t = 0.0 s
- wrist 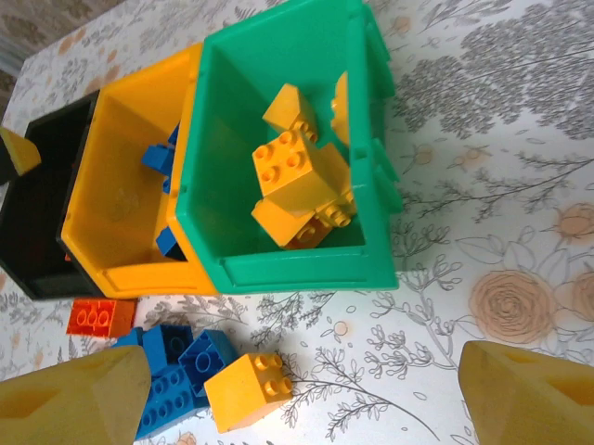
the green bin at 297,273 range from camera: 214 millimetres
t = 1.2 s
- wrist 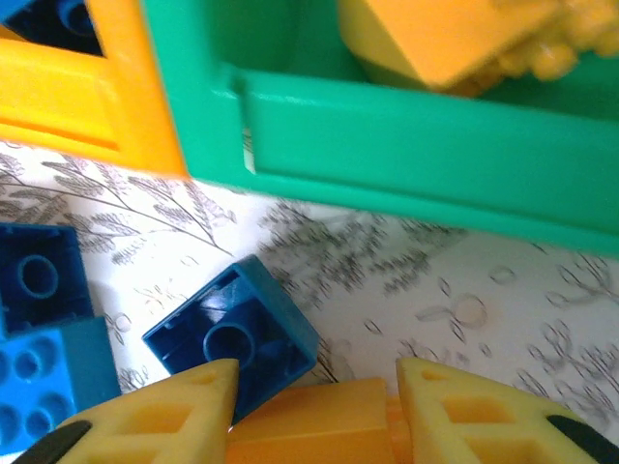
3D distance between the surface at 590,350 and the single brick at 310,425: 80 millimetres
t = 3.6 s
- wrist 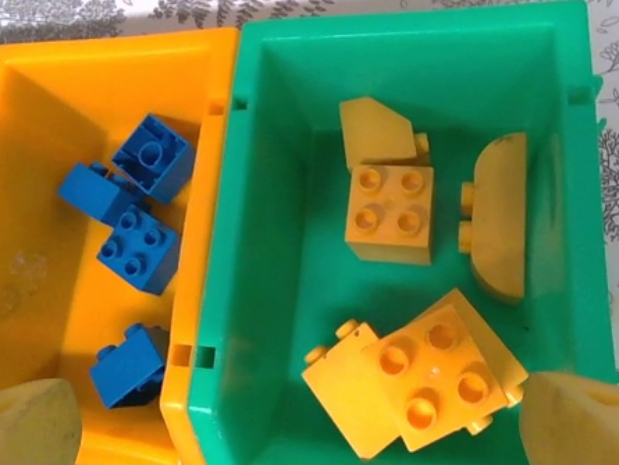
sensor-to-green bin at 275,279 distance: 219 millimetres
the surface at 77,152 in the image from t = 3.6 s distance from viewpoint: 276 millimetres
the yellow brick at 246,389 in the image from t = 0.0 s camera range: 214 millimetres
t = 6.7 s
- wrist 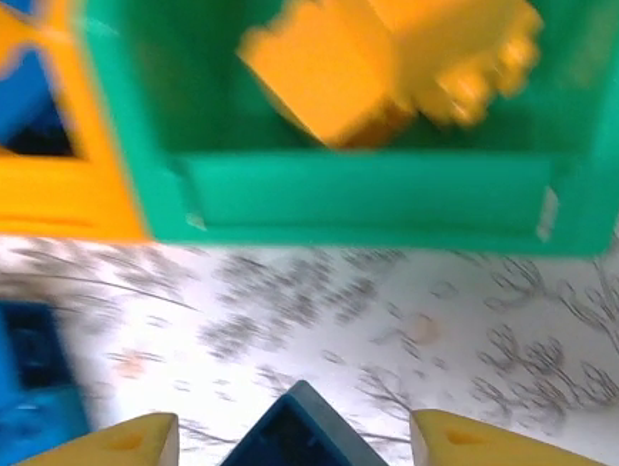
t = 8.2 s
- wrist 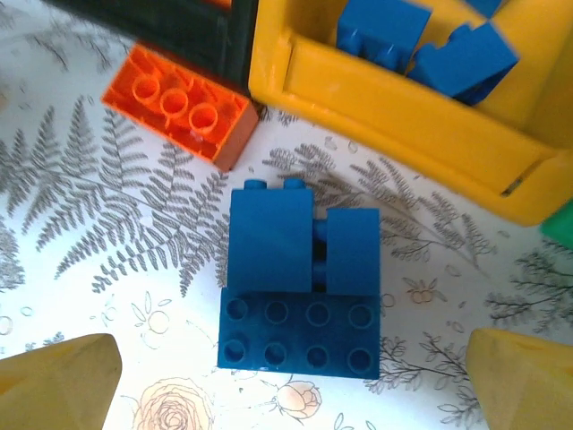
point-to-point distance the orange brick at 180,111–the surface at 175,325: 98 millimetres
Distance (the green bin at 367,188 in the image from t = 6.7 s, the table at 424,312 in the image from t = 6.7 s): 52 millimetres
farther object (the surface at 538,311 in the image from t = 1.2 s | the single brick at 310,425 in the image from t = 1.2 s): The surface at 538,311 in the image from t = 1.2 s
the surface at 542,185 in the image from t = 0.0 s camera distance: 200 millimetres
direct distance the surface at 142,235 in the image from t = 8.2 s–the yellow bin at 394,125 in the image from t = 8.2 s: 125 millimetres
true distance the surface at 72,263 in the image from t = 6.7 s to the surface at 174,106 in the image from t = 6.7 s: 85 millimetres
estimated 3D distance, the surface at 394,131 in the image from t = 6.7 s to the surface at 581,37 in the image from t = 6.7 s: 61 millimetres
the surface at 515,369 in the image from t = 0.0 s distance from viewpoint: 73 millimetres
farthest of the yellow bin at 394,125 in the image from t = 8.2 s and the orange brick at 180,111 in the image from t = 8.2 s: The orange brick
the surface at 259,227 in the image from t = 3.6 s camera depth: 199 millimetres
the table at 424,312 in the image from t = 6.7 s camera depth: 172 millimetres
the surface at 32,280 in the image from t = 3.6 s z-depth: 252 millimetres
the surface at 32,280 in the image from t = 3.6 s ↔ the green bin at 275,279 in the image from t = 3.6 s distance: 121 millimetres
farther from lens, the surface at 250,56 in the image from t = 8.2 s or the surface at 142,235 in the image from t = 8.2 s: The surface at 142,235 in the image from t = 8.2 s
